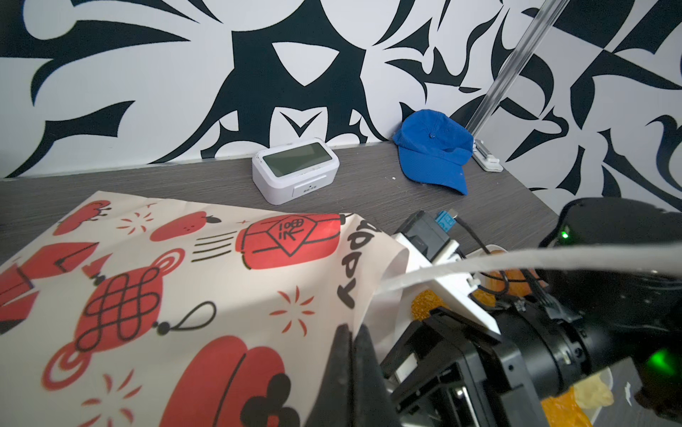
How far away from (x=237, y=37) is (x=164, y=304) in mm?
349

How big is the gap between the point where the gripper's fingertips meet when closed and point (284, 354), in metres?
0.036

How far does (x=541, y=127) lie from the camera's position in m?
0.648

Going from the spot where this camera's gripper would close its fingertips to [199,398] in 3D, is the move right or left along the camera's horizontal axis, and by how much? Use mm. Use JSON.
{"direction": "left", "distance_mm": 65}

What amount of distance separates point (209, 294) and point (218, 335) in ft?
0.078

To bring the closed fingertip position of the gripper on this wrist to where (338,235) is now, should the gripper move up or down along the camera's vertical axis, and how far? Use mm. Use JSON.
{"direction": "up", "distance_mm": 33}

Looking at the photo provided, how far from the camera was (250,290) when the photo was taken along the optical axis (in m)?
0.133

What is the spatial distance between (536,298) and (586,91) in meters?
0.658

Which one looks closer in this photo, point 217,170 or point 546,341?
point 546,341

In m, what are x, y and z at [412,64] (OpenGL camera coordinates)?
(0.139, 0.286, -0.523)

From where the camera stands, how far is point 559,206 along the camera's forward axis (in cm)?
64.4

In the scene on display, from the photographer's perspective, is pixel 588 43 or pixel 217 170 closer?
pixel 217 170

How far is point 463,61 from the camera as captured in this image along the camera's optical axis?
59.1cm

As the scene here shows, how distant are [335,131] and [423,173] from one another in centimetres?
21.5

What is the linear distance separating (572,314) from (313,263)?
7.09 inches

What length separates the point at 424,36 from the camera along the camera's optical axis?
49.1 cm

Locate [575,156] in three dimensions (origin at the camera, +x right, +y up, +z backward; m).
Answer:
(0.570, 0.111, -0.599)

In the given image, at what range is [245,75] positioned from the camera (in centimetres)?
37.6

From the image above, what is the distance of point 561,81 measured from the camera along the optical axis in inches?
23.61

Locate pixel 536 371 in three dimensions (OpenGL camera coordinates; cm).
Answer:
(11.9, -10.0, -15.2)

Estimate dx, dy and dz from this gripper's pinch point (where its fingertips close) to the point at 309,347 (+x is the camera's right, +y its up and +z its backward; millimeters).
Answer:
(-17, -10, -14)

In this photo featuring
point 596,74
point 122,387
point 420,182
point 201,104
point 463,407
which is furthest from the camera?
point 596,74

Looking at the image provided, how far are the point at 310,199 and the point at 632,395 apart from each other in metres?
0.538

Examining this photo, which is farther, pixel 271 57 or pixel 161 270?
pixel 271 57

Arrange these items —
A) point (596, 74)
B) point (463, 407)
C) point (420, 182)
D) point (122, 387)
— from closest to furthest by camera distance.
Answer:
1. point (122, 387)
2. point (463, 407)
3. point (420, 182)
4. point (596, 74)

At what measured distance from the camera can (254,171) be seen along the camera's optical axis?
37.2 cm

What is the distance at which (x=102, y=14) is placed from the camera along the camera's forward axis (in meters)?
0.266
